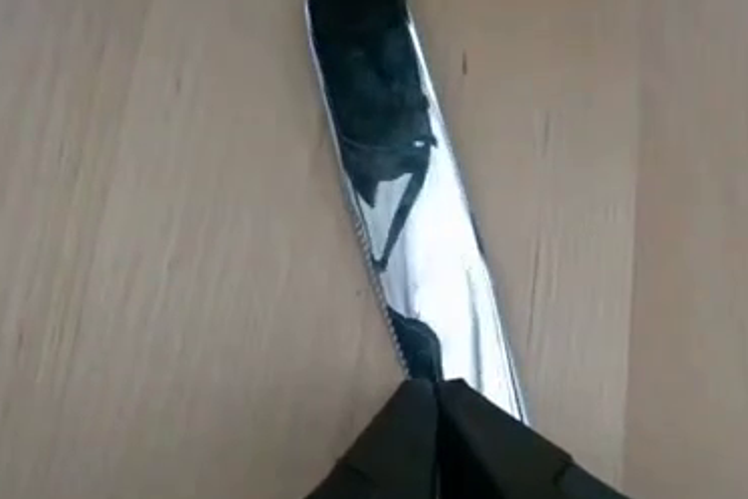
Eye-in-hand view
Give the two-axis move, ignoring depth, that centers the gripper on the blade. left 0.6 cm / up 3.9 cm
